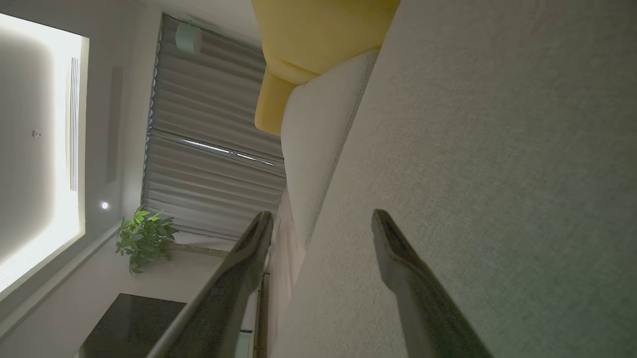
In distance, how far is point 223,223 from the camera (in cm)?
398.3

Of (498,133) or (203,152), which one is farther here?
(203,152)

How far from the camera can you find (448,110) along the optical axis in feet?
0.600

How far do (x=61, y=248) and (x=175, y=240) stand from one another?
3.850ft

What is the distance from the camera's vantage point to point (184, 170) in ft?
11.795

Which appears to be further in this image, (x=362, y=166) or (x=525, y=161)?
(x=362, y=166)

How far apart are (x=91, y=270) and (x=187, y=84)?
2.553 meters

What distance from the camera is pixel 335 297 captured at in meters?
0.277

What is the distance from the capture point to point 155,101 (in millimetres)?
3201

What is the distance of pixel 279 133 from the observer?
281.7 cm

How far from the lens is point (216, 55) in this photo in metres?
3.104

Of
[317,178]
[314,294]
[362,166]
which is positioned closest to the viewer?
[362,166]

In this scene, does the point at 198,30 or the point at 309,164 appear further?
the point at 198,30

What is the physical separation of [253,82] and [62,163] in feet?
7.751

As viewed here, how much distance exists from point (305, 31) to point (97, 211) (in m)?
3.829

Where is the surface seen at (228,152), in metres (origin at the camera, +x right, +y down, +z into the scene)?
(-1.320, -0.676, 3.584)

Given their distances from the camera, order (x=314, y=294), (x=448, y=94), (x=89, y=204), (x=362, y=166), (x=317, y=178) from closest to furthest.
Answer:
(x=448, y=94) < (x=362, y=166) < (x=314, y=294) < (x=317, y=178) < (x=89, y=204)

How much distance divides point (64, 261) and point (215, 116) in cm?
248.5

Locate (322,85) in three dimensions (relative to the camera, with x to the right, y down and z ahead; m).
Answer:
(0.011, -0.404, 0.867)

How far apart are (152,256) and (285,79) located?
105.33 inches

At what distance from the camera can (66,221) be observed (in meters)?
2.819

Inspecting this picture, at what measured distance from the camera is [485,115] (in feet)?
0.496

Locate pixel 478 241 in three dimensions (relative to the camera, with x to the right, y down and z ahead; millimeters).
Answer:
(90, 24, 137)
